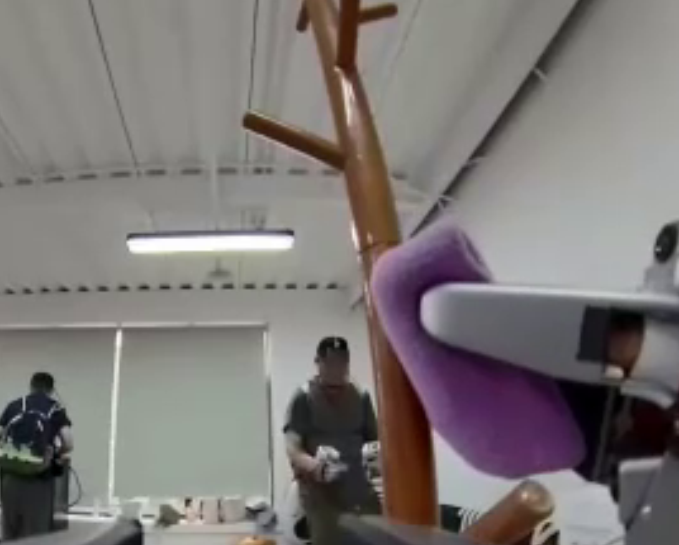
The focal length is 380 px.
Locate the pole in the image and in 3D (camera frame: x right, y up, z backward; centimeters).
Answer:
[378, 264], at (1.9, 0.4, -19.0)

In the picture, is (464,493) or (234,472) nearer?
(464,493)

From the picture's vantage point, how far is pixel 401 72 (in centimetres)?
197.6

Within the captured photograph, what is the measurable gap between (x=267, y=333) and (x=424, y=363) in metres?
4.016

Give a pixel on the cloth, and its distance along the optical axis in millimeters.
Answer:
(475, 366), 155 millimeters

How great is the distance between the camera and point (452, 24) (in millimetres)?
1748

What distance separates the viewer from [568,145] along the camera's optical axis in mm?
1770

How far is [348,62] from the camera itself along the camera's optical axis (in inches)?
13.12

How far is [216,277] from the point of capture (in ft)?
10.176

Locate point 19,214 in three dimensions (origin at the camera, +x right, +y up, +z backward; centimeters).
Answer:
(-228.0, 52.4, -218.3)

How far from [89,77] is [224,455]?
11.276 feet

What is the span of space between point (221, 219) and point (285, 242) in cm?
62.5

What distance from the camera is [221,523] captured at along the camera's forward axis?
3036 millimetres

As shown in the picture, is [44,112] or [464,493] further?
[464,493]

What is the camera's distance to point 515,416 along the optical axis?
0.143 m

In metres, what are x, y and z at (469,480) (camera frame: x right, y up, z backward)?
(0.881, -1.273, -2.224)

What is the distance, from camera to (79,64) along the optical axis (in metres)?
1.499

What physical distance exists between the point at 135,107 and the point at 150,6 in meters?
0.595

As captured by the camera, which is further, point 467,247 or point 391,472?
point 391,472
